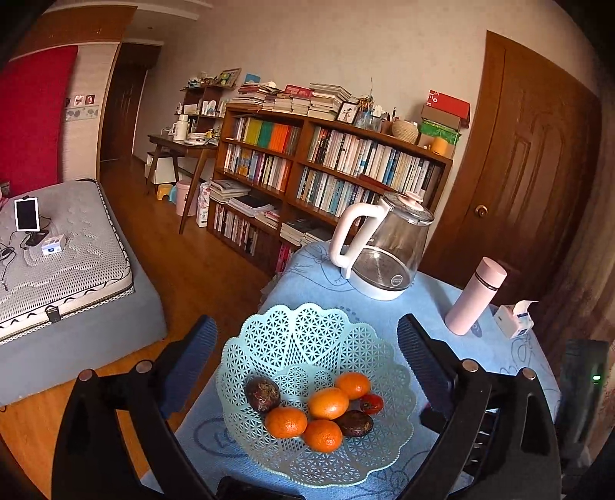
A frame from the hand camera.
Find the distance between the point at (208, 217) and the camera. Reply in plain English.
From the lens, the point at (208, 217) is about 79.1 inches away.

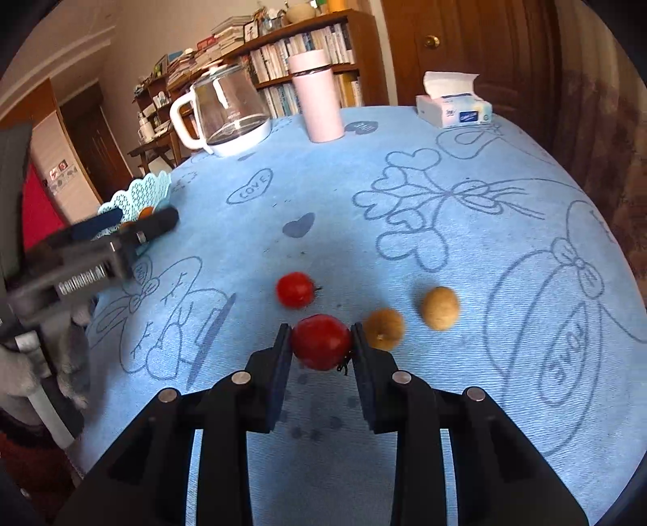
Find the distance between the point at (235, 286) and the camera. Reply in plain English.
From the lens, the point at (235, 286) is about 8.1 inches away.

